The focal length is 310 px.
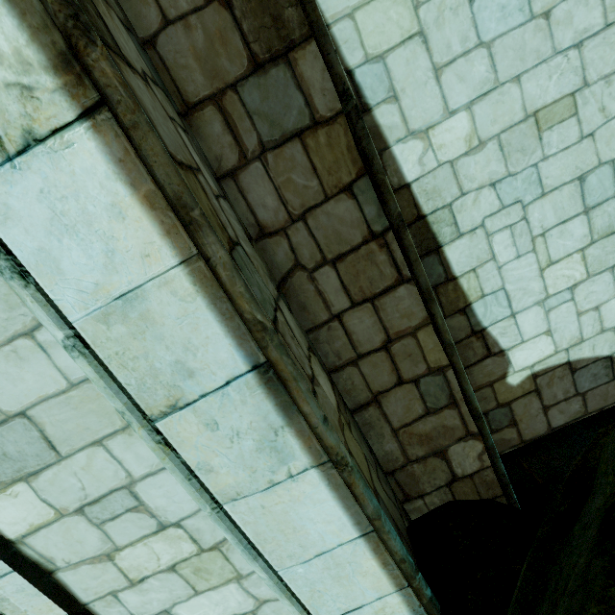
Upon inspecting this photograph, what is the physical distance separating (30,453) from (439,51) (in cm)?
389

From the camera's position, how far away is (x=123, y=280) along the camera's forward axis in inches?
44.0

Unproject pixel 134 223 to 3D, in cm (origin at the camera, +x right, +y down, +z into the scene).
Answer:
(-60, -29, 106)

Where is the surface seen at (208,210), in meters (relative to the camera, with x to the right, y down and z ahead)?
(-0.42, -0.41, 1.31)

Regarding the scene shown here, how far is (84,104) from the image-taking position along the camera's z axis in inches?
37.5

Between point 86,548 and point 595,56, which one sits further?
point 595,56

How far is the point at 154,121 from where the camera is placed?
1.17m

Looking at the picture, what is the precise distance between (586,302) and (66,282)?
4251 millimetres

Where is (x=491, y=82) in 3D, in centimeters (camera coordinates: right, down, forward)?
(150, -184, 251)

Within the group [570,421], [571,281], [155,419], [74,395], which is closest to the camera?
[155,419]

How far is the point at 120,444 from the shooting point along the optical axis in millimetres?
1704

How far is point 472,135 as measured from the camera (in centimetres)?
263

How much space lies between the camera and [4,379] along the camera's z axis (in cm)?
155

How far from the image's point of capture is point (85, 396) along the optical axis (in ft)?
5.30

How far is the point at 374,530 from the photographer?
5.12 ft

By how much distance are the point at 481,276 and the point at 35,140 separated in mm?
3272

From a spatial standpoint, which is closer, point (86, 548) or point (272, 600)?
point (86, 548)

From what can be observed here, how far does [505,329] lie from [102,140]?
3577 mm

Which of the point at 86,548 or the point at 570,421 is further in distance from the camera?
the point at 570,421

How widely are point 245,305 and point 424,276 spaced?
1.53m

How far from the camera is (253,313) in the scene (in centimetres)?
115

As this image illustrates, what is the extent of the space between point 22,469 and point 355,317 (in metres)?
2.20

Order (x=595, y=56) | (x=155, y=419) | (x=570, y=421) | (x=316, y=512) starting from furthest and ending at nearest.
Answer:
(x=570, y=421), (x=595, y=56), (x=316, y=512), (x=155, y=419)
